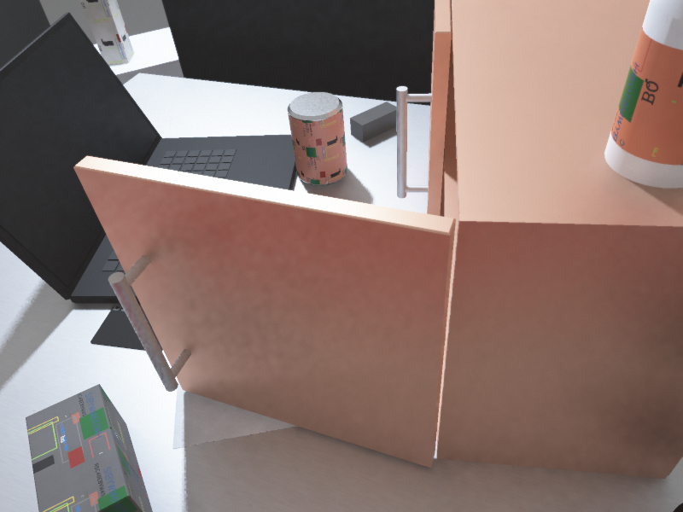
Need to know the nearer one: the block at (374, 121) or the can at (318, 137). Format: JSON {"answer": "can"}
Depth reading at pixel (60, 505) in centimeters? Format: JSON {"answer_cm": 39.6}
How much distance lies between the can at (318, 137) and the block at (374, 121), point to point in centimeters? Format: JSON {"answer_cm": 15.6}
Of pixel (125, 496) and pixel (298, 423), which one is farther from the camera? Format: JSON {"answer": "pixel (298, 423)"}
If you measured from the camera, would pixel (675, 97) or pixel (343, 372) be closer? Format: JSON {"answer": "pixel (675, 97)"}
